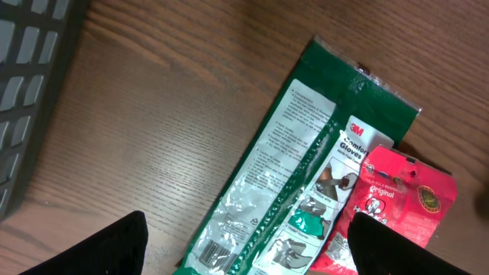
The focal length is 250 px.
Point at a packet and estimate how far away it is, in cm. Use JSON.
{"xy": [335, 114], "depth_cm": 25.0}
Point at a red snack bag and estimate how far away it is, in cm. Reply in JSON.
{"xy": [405, 192], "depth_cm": 25.0}
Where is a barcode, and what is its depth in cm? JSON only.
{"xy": [216, 258], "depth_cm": 27.9}
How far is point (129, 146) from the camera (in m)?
0.26
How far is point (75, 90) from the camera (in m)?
0.25
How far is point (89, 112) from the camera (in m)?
0.25
